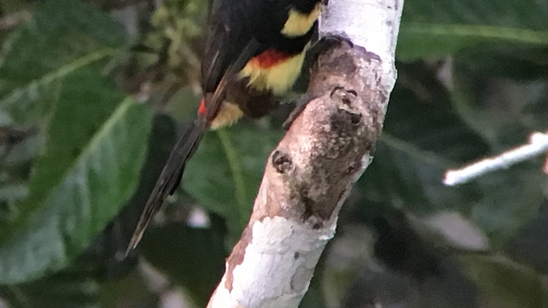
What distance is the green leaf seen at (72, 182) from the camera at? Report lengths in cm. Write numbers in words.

Seventy-nine centimetres.

